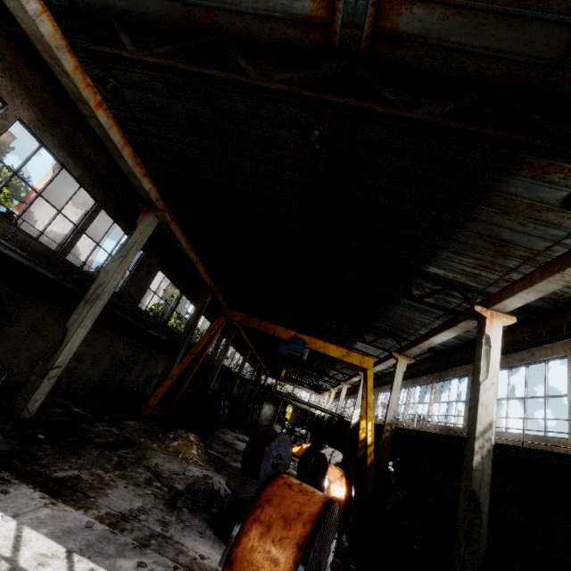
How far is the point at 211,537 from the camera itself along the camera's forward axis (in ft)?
20.0

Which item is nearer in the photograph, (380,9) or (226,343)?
(380,9)

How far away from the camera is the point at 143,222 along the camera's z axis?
417 inches

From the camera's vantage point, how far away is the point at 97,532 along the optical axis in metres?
4.87

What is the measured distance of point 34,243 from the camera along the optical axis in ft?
32.4

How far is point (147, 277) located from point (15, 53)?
10.4 meters

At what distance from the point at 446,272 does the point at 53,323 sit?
1577 centimetres

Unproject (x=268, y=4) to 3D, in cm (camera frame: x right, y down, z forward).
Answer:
(-33, -553, 562)

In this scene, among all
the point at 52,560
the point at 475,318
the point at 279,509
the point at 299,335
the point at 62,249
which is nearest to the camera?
the point at 279,509

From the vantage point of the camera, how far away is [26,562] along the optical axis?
12.3ft

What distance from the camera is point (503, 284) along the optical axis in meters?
10.4

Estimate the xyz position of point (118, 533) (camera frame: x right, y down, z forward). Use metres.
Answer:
(-2.96, 4.38, 5.05)

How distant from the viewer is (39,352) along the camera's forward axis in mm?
11383

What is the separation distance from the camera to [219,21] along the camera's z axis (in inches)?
243

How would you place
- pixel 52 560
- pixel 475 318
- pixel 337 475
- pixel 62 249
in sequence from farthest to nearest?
1. pixel 62 249
2. pixel 475 318
3. pixel 337 475
4. pixel 52 560

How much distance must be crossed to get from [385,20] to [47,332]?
14.6m

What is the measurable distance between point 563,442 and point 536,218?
6.71 meters

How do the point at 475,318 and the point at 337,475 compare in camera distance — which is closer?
the point at 337,475

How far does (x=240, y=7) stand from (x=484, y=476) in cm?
1218

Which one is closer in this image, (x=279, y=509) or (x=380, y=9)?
(x=279, y=509)

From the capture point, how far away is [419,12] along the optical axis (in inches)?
196

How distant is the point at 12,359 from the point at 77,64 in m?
10.1

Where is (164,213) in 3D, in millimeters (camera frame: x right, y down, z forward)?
(-4549, -2702, 10742)
